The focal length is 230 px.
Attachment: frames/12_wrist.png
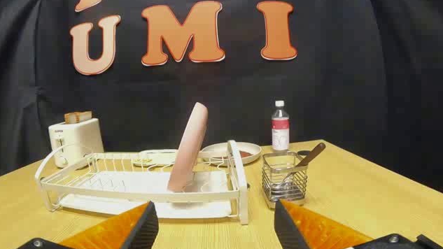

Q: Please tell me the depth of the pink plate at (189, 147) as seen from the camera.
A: approx. 38.9 cm
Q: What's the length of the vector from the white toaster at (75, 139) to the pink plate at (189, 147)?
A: approx. 43.7 cm
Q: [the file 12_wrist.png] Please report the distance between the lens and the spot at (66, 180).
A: approx. 47.5 cm
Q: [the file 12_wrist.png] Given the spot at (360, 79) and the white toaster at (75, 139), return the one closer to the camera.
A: the white toaster at (75, 139)
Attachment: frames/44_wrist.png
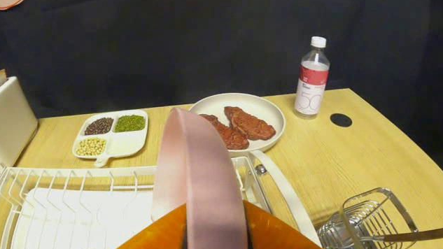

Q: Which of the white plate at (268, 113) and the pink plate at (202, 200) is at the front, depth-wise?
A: the pink plate
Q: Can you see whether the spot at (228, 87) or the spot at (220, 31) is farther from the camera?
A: the spot at (228, 87)
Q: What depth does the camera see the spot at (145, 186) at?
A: approx. 31.4 cm
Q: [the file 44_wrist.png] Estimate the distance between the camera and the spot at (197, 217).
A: approx. 9.2 cm
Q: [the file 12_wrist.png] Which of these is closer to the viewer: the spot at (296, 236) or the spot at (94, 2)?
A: the spot at (296, 236)
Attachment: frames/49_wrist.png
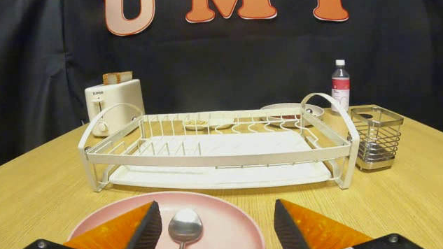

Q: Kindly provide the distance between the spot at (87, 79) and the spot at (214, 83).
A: approx. 57.2 cm
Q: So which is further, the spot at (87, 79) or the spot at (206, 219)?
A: the spot at (87, 79)
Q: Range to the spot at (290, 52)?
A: approx. 78.5 cm
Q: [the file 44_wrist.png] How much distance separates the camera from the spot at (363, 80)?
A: approx. 65.0 cm
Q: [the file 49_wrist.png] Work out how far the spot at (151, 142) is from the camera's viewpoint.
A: approx. 50.7 cm
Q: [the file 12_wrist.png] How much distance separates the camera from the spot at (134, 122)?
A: approx. 91.6 cm
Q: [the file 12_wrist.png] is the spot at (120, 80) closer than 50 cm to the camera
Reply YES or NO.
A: NO
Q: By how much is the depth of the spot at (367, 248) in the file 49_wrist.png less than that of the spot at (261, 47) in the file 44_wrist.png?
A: 48.4 cm
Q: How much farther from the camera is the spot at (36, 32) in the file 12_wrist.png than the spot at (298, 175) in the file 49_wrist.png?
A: 46.9 cm
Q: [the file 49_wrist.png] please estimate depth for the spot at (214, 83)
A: approx. 84.8 cm
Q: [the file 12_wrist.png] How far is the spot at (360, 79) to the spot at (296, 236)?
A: approx. 100.0 cm
